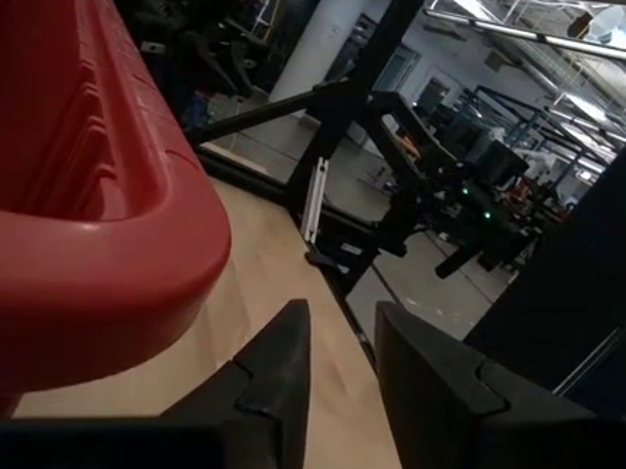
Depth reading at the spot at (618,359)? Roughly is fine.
Roughly 1.9 m.

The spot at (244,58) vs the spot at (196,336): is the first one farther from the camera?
Yes.

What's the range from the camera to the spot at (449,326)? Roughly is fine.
Roughly 3.7 m.

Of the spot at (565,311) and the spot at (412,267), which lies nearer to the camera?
The spot at (565,311).

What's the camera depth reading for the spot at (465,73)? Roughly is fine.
Roughly 6.1 m.

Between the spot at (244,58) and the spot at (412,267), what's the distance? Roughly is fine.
Roughly 4.1 m.

